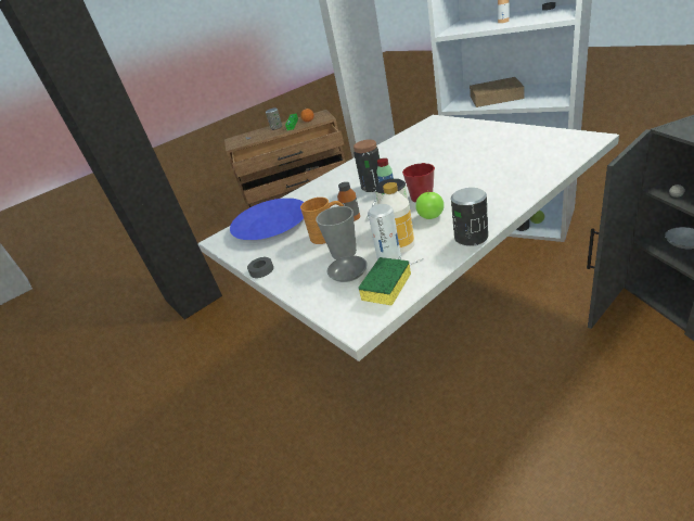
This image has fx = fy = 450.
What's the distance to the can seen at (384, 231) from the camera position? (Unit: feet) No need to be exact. 3 feet
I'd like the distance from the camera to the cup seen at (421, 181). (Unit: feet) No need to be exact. 4 feet
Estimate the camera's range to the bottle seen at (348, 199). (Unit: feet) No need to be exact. 4 feet
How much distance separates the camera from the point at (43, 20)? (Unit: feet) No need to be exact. 5 feet
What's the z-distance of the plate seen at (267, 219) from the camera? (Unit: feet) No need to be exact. 4 feet
